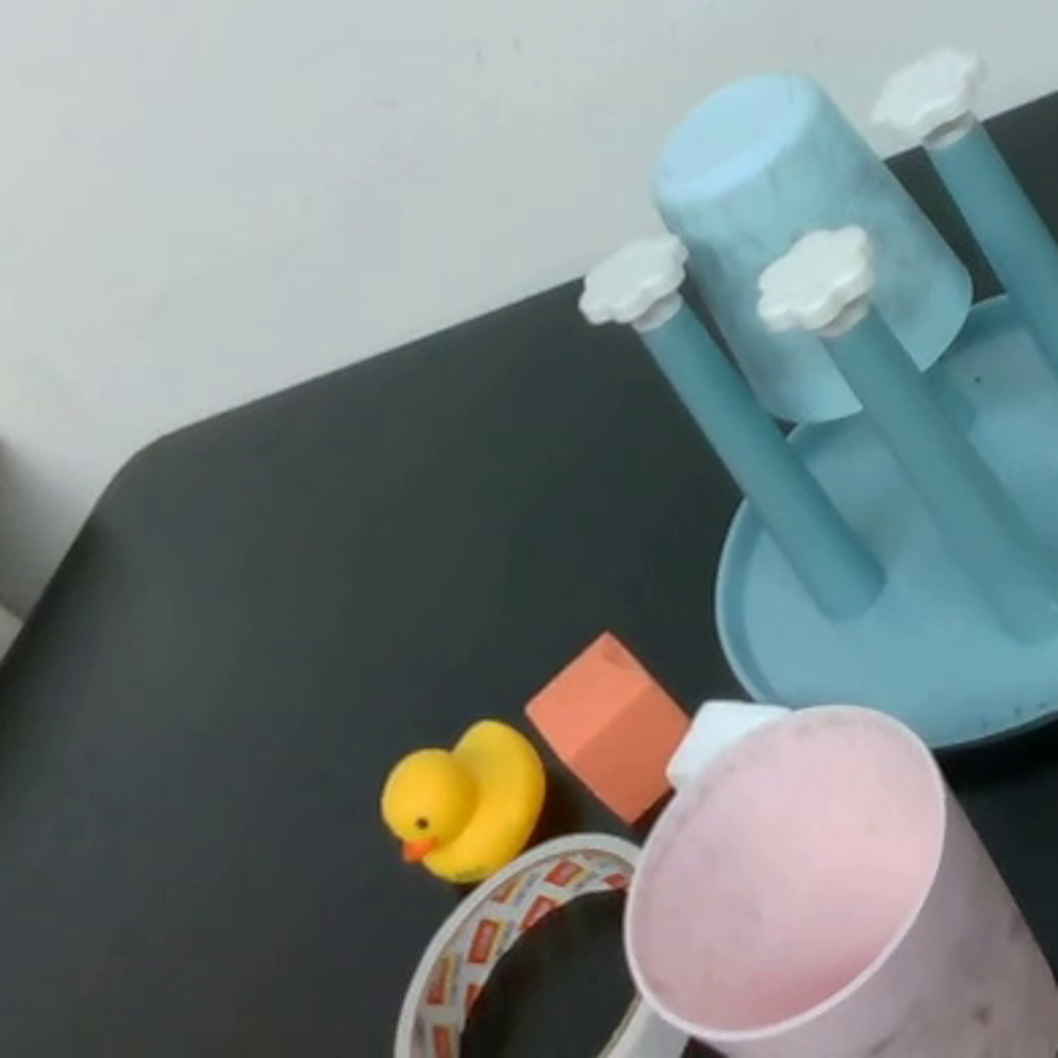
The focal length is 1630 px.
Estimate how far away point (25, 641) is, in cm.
70.5
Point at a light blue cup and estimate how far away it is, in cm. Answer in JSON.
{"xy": [769, 164], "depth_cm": 39.1}
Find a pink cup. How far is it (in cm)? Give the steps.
Pixel: (823, 910)
Edge pixels: (636, 883), (1002, 883)
Span in the image = 1002 - 636 = 366 px
Real span ~ 7.2 cm
Distance from the camera = focal length * real span / span in the image = 1630 * 7.2 / 366 = 32.1 cm
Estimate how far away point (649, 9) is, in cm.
59.8
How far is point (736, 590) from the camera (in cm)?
47.0
